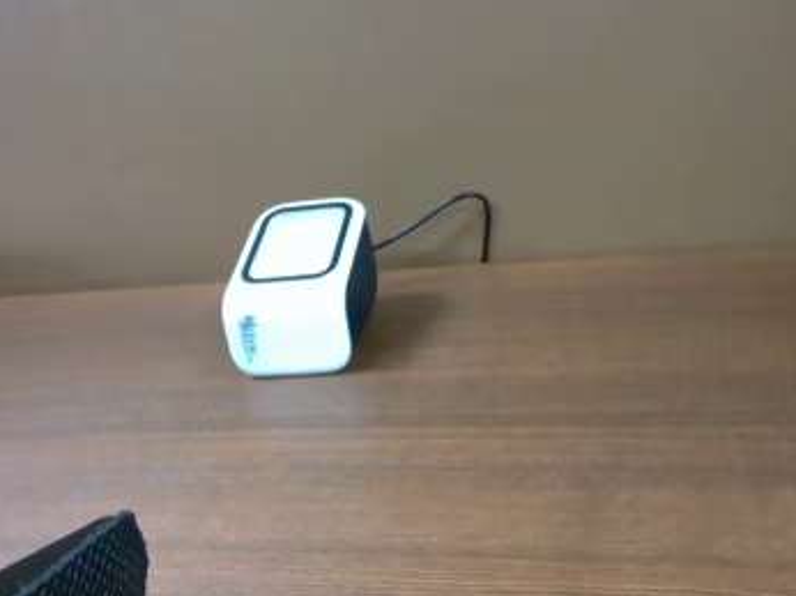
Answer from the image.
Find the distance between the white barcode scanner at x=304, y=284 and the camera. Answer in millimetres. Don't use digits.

five hundred three millimetres

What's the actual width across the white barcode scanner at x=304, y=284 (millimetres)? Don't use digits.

one hundred three millimetres

